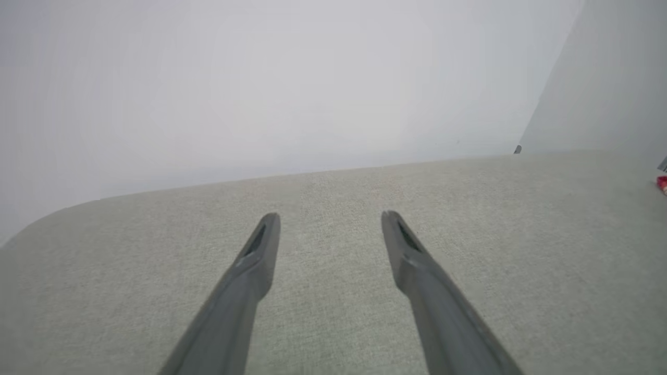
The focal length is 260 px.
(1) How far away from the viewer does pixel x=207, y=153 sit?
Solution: Approx. 51.4 cm
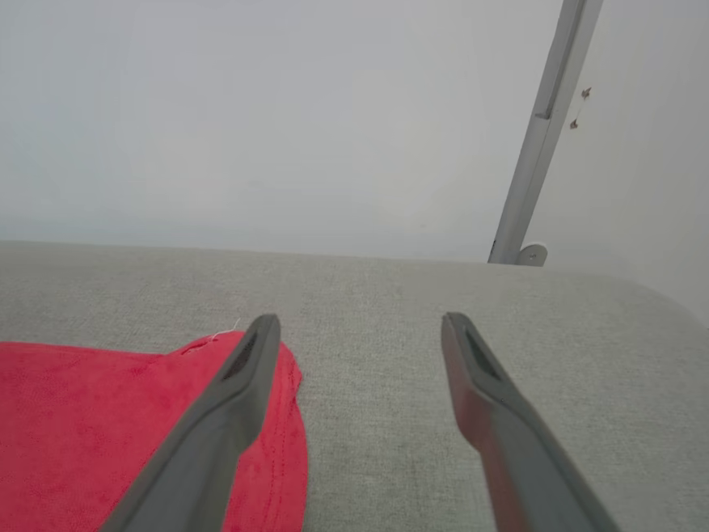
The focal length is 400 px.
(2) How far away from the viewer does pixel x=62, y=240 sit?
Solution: Approx. 58.4 cm
